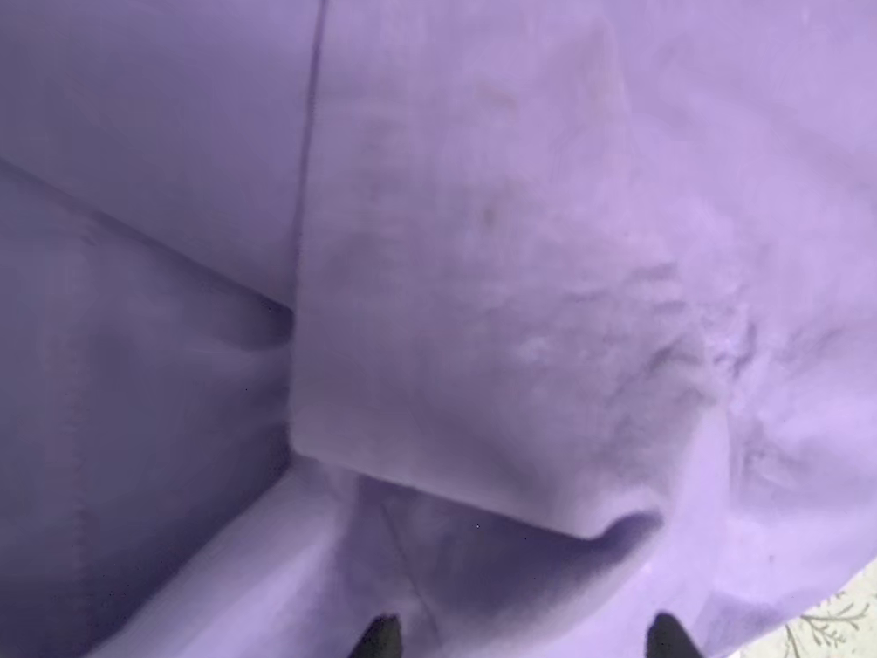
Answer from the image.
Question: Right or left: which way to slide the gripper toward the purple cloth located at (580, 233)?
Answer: Confirmed: right.

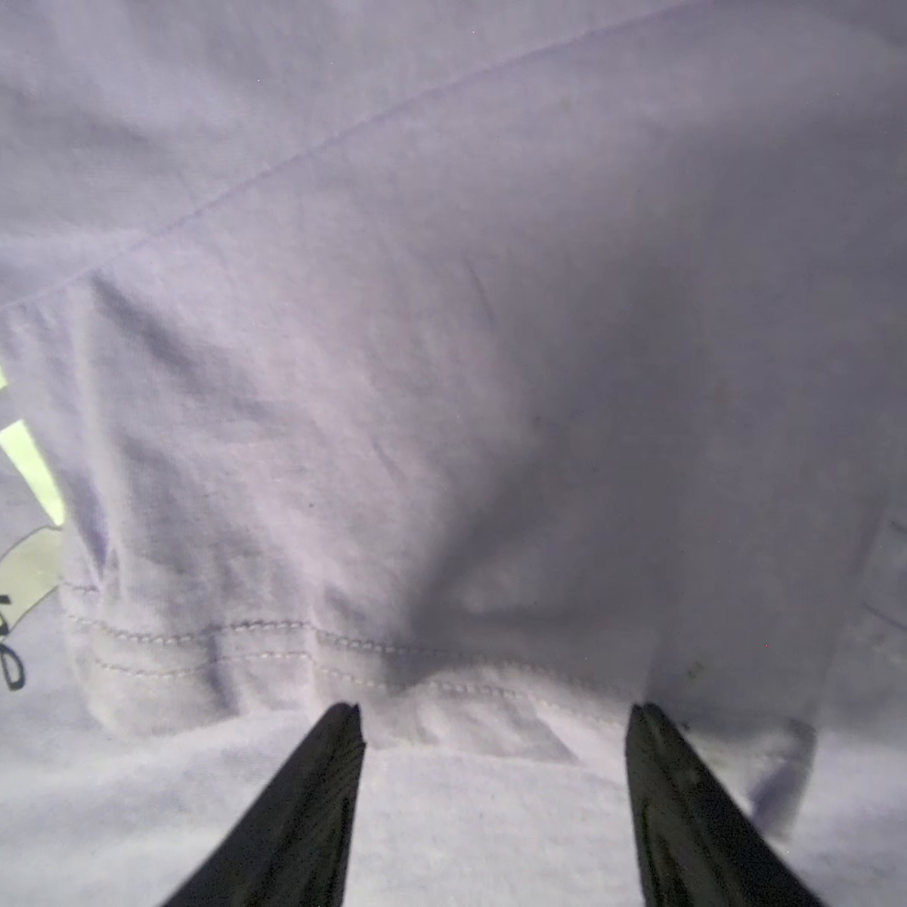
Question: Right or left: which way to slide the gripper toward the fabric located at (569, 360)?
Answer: Confirmed: right.

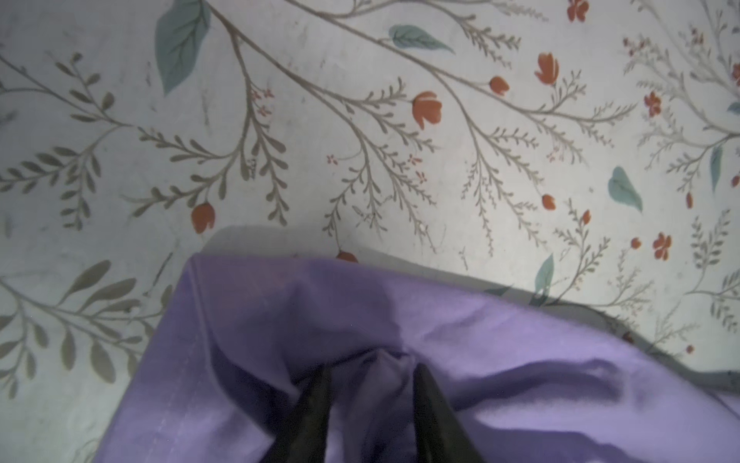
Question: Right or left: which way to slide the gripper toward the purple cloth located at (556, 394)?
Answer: Confirmed: right.

